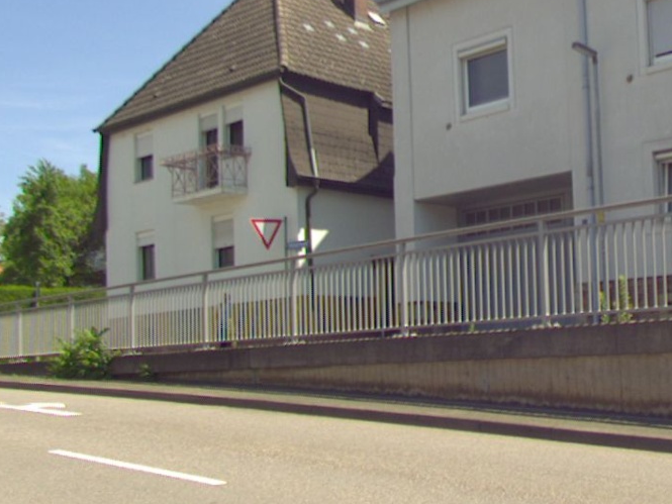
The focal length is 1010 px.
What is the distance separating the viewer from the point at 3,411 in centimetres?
1543

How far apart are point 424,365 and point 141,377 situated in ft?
23.1

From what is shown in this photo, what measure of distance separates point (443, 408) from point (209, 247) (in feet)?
53.3

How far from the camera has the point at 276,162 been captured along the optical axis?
2566 cm

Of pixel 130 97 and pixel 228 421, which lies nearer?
pixel 228 421

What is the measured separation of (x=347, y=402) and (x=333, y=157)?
13227 mm

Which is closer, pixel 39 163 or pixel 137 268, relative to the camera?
pixel 137 268

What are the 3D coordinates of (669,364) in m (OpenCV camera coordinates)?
(3.49, 1.15, 10.19)

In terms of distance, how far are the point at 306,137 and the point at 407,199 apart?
13.9 ft

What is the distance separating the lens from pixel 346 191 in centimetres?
2586

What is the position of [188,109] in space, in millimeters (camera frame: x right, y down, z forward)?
(-3837, -3716, 28288)

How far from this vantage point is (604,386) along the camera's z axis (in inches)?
426

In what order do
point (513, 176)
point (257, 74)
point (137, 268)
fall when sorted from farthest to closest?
point (137, 268) > point (257, 74) > point (513, 176)

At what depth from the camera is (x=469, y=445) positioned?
9.85m

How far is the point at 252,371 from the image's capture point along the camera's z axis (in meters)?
16.1

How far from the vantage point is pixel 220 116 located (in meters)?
27.5

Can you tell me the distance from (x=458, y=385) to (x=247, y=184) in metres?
14.8

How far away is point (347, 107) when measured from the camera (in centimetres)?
2675

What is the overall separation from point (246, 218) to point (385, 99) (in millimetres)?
4866

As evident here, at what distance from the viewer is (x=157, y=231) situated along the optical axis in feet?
96.9

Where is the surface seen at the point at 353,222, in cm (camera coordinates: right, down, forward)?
(50, -72, 2619)

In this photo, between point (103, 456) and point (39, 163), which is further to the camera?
point (39, 163)

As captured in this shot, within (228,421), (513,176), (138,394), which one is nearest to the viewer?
(228,421)
